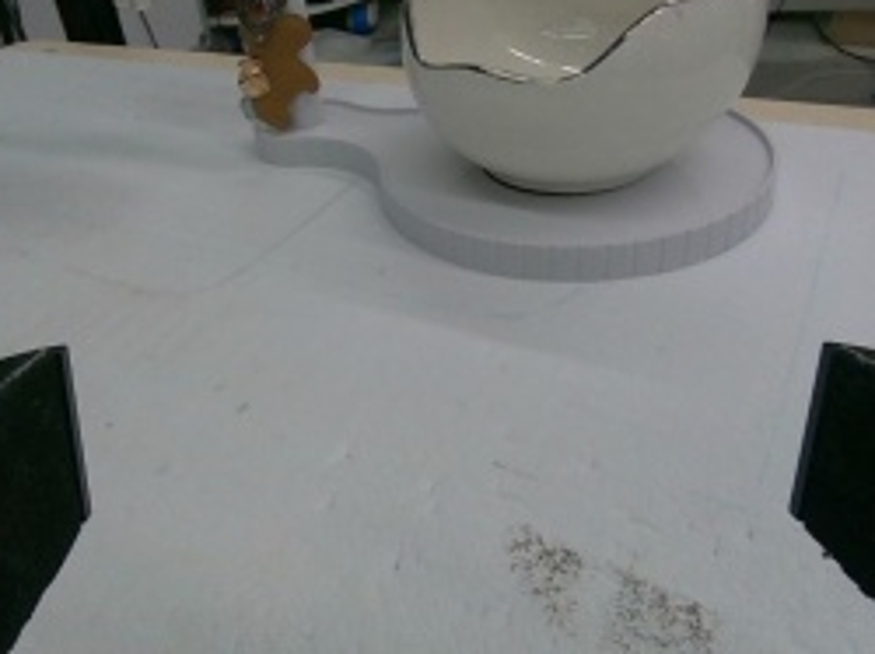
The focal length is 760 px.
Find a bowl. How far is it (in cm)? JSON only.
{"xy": [582, 26], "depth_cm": 34.0}
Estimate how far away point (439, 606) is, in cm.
18.2
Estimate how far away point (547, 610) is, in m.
0.178
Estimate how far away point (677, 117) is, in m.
0.266
